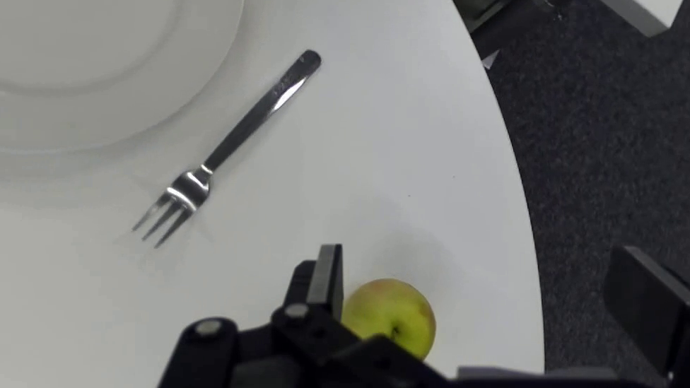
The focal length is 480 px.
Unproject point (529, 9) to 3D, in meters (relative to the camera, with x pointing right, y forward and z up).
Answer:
(0.196, 0.507, 0.197)

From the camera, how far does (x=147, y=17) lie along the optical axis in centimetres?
35.1

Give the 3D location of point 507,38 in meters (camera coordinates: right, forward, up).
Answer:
(0.193, 0.567, 0.185)

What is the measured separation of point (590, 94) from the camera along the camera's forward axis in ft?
4.142

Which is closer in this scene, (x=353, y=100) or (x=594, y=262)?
(x=353, y=100)

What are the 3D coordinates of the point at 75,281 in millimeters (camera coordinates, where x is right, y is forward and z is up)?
(-183, 342, -60)

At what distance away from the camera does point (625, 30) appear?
1298mm

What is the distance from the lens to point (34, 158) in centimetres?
34.0

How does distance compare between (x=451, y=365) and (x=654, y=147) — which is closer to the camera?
(x=451, y=365)

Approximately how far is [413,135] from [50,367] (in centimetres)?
30.9

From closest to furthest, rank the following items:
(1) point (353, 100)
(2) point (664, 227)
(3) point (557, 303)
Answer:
(1) point (353, 100), (3) point (557, 303), (2) point (664, 227)

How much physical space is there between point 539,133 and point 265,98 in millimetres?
1023

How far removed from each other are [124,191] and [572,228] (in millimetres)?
1161

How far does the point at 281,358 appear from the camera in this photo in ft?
0.360

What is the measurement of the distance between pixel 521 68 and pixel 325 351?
1.265m

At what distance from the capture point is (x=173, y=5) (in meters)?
0.355

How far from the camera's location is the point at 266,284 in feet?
1.211

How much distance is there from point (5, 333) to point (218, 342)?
30.5cm

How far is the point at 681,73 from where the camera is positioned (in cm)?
133.2

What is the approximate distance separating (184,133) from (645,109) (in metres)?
1.351

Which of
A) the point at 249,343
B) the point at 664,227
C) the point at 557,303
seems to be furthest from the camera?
the point at 664,227

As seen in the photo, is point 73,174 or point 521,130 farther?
point 521,130

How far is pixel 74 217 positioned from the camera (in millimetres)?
344
